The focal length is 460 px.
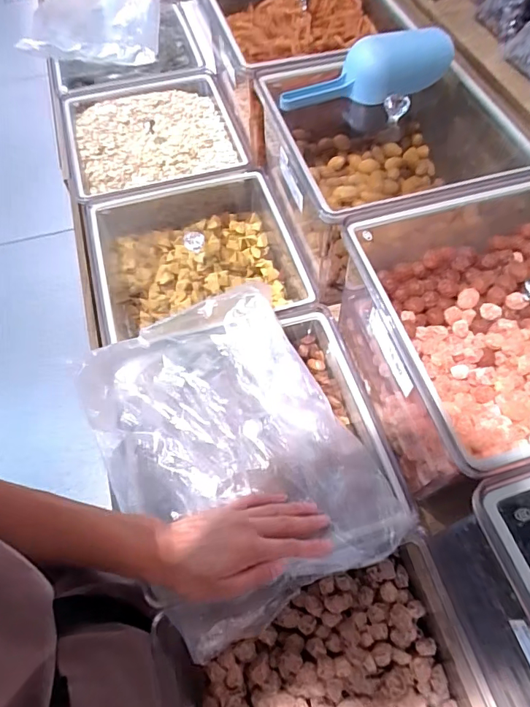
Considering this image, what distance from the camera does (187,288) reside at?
2.454 ft

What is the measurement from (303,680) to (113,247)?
0.681 m

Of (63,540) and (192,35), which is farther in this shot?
(192,35)

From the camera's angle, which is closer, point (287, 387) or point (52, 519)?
point (52, 519)

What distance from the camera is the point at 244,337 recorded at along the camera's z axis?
0.596 m

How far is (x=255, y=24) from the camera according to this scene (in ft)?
2.454

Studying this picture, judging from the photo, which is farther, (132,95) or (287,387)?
(132,95)

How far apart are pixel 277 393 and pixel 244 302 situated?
4.94 inches

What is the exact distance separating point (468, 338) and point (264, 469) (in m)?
0.286

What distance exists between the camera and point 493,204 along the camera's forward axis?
0.651 metres

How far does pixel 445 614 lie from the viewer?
50.6 cm

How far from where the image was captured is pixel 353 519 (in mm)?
499

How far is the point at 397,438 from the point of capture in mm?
555

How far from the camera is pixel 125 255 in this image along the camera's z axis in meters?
0.782

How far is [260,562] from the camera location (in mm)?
428

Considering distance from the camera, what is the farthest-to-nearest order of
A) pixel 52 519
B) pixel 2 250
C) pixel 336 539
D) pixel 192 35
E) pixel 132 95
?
pixel 2 250 > pixel 192 35 > pixel 132 95 > pixel 336 539 > pixel 52 519

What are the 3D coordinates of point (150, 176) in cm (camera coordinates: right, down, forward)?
(-20.1, -31.0, 80.4)

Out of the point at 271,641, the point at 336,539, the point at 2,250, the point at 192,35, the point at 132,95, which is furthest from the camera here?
the point at 2,250

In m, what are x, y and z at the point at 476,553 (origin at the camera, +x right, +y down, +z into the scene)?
(0.198, 0.188, 0.431)

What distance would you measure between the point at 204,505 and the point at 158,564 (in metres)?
0.091

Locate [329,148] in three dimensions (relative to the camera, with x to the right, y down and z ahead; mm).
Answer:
(107, -340, 763)

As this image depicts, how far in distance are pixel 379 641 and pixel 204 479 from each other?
0.274 metres

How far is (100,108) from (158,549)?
32.93 inches
